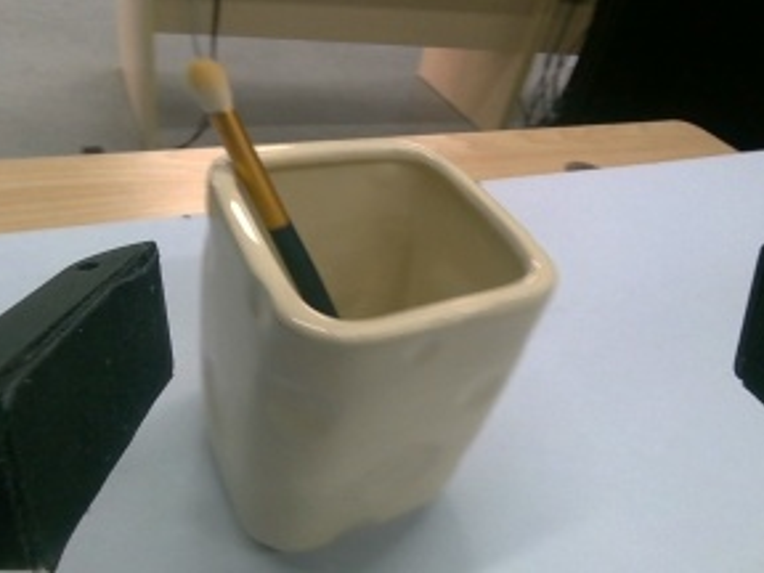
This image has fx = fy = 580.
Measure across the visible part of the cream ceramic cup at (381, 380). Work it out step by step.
Actual size ≈ 12.6 cm
Edge pixels: (368, 144), (389, 518)
Apparent size = √((389 − 368)² + (518 − 144)²) = 375 px
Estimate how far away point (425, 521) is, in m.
0.211
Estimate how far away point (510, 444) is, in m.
0.246
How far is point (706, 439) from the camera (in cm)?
27.2
